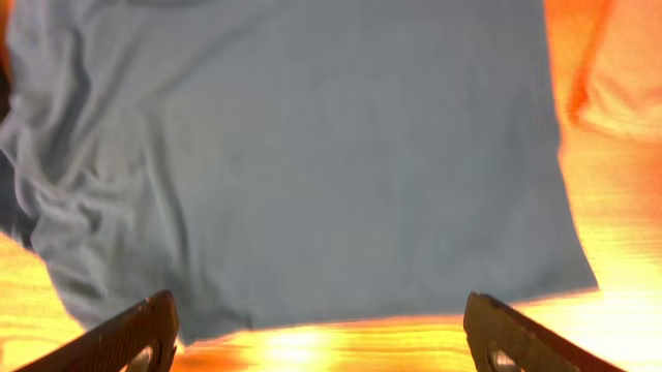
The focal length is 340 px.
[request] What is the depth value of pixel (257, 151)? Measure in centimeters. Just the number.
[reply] 40.7
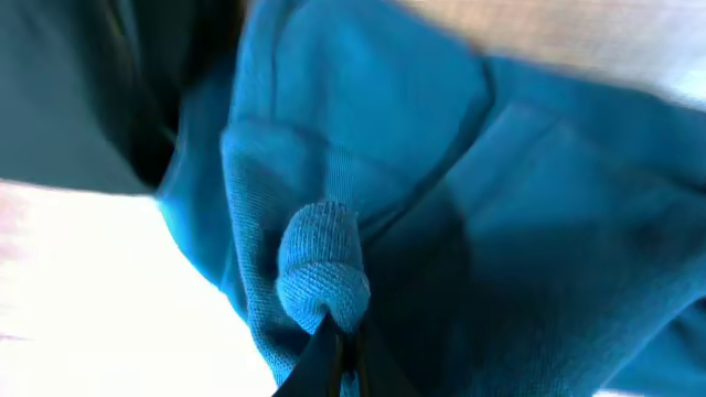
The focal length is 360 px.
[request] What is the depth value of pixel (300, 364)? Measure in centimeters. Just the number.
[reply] 6.5
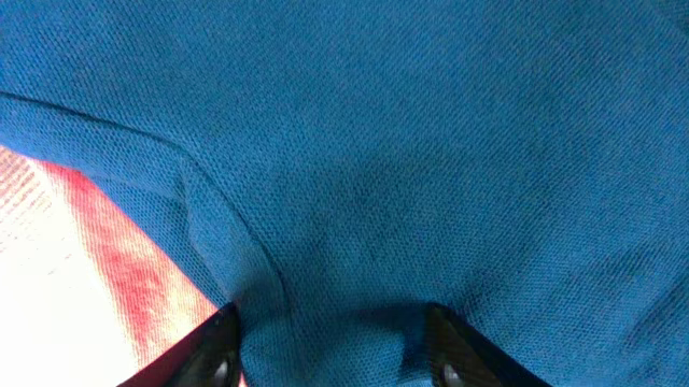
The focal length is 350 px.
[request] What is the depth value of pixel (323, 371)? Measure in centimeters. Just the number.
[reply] 8.7
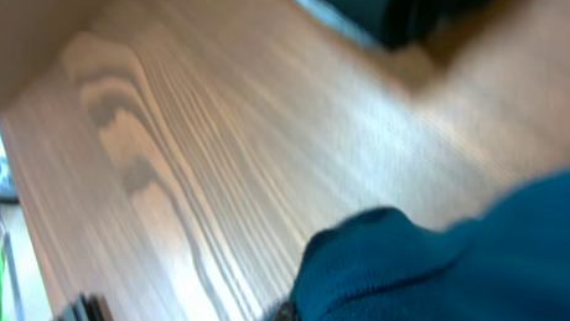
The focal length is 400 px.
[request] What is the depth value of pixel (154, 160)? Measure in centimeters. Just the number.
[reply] 46.6
